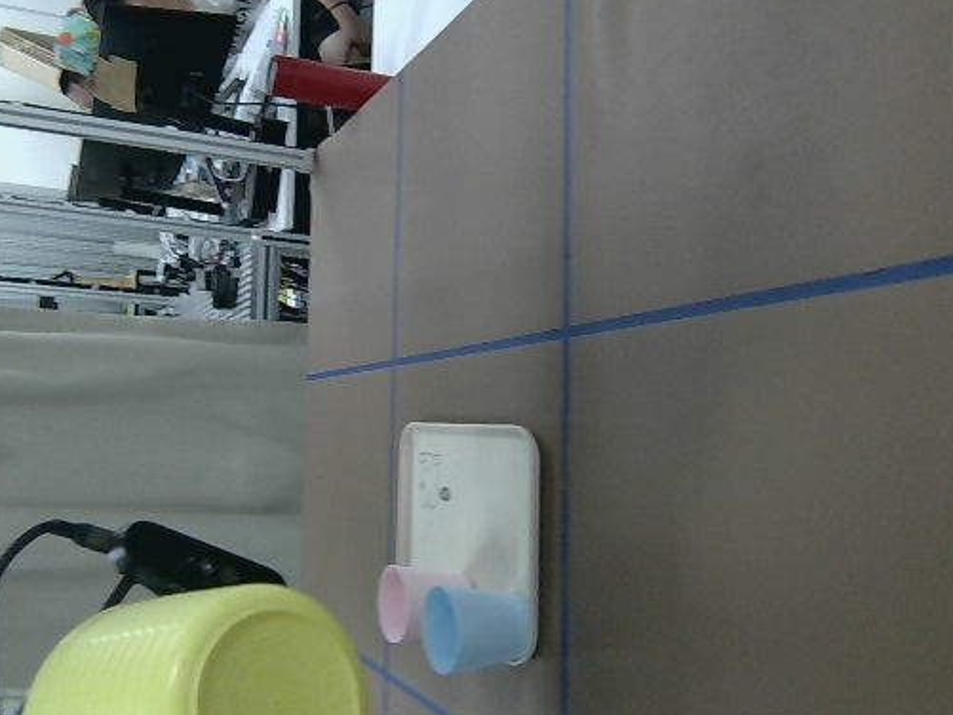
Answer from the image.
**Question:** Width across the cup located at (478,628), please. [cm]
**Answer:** 6.6

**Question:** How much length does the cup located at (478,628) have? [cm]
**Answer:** 9.7

